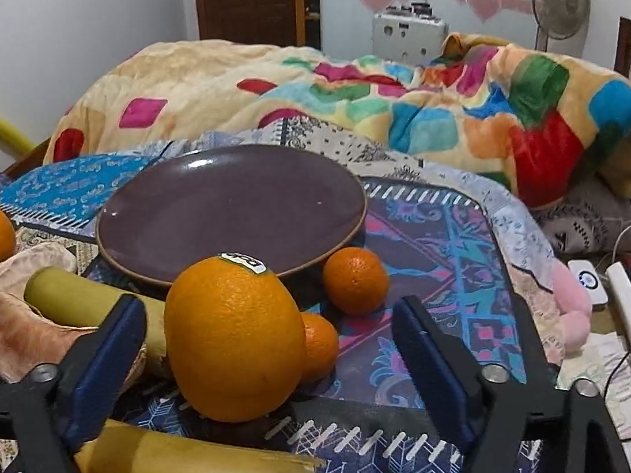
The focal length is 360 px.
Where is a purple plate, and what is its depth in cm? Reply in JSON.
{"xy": [139, 254], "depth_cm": 21.8}
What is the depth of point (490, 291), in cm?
17.9
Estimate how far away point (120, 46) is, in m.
1.81
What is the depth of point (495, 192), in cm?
43.4
